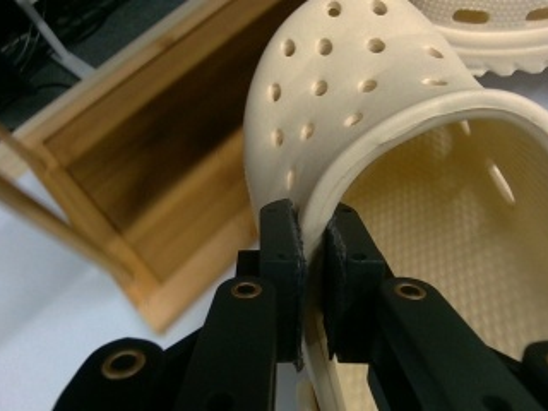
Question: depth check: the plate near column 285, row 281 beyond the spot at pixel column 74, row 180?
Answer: not in the image

Question: Point to a slanted post.
Answer: column 14, row 196

